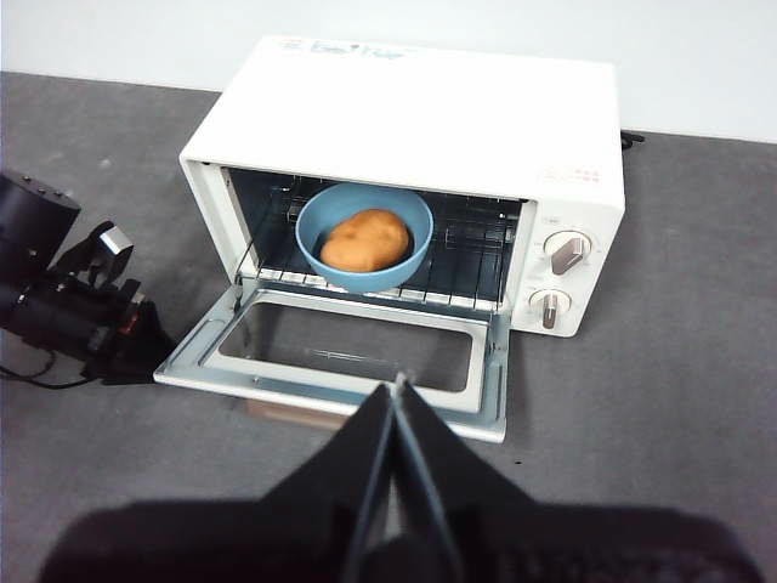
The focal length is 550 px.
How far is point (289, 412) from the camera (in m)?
0.53
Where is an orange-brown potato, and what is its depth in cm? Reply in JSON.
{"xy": [370, 239], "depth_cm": 48.0}
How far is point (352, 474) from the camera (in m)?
0.09
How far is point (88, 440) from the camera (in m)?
0.51
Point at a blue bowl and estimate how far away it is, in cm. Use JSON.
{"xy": [341, 201], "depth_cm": 50.5}
